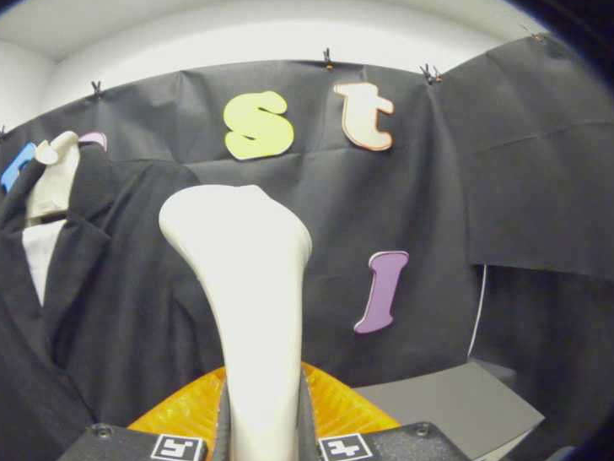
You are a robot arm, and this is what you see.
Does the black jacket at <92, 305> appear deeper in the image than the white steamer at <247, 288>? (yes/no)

yes

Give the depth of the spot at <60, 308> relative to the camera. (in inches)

7.9 in

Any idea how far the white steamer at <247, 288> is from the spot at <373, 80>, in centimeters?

91.5 cm

